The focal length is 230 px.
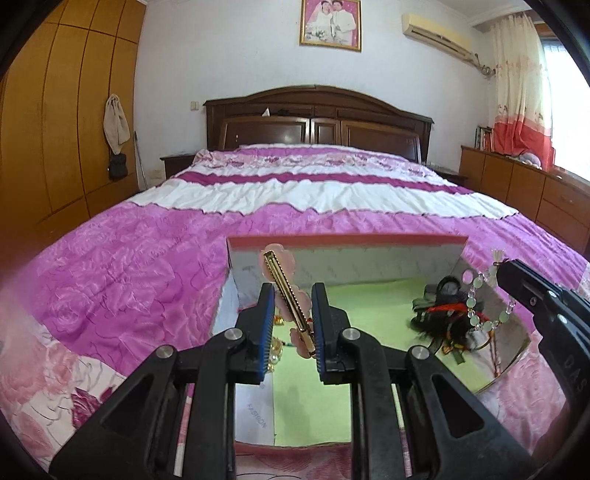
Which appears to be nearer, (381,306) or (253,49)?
(381,306)

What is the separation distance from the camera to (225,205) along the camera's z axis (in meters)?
0.527

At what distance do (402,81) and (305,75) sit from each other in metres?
0.897

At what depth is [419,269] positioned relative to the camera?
0.762 ft

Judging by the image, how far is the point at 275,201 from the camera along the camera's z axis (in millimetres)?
525

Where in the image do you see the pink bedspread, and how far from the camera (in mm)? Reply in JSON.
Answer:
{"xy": [122, 266], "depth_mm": 255}

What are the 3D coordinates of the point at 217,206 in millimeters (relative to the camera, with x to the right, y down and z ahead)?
(-177, -70, 519)

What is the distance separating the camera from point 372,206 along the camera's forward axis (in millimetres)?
544

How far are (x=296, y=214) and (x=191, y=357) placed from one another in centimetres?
40.2

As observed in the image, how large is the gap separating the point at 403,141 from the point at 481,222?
1507 millimetres

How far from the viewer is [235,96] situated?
5.418 feet

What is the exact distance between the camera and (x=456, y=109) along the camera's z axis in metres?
1.576

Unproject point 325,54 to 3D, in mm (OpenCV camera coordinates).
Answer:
(297, -1551, 1475)

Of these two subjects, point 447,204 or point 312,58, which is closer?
point 447,204

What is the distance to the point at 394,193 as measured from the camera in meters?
0.674

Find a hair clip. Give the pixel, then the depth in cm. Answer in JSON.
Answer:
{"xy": [288, 295], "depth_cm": 11.1}

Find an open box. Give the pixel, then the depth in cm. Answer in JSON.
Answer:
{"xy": [342, 243], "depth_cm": 20.8}

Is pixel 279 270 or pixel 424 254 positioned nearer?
pixel 279 270

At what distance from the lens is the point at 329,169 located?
985 millimetres

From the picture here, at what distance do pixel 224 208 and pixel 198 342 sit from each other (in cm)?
37.6
